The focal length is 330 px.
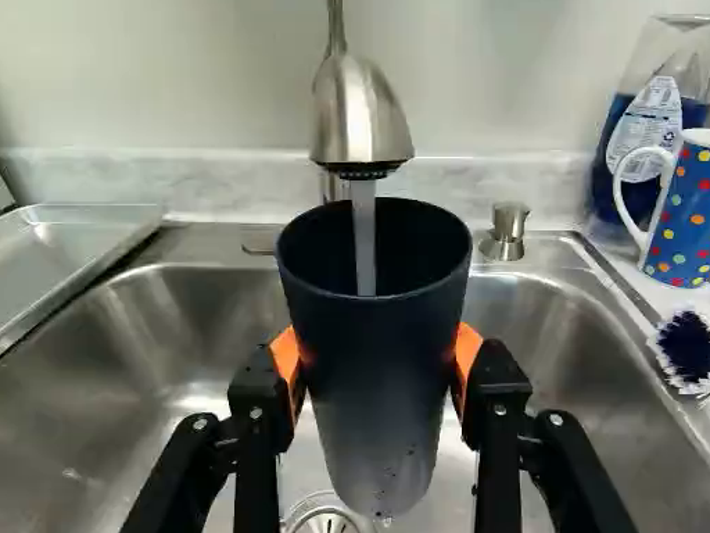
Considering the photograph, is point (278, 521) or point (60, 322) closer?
point (278, 521)

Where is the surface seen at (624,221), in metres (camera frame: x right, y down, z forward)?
(0.297, -0.049, 0.345)

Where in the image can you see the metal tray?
[31, 269]

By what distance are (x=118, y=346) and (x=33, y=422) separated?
10.0 cm

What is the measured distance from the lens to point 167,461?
0.110m

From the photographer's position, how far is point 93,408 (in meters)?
0.361

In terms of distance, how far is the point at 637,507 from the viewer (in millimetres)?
232

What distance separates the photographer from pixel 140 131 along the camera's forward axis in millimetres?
480

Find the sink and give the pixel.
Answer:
[140,368]

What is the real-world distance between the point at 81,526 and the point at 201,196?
39.9 centimetres

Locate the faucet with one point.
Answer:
(358, 117)

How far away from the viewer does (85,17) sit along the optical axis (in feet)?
1.342

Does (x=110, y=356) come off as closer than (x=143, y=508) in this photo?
No

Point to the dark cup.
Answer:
(379, 382)

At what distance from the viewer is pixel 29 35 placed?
1.398ft

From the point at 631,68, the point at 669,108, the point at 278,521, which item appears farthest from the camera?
the point at 631,68

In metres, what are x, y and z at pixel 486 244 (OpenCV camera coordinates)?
(0.161, -0.026, 0.397)

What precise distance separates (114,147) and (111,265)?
20.8 cm

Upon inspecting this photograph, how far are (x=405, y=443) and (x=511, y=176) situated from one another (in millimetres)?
396

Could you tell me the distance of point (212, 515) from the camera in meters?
0.373

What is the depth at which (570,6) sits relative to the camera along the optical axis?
34.5 centimetres
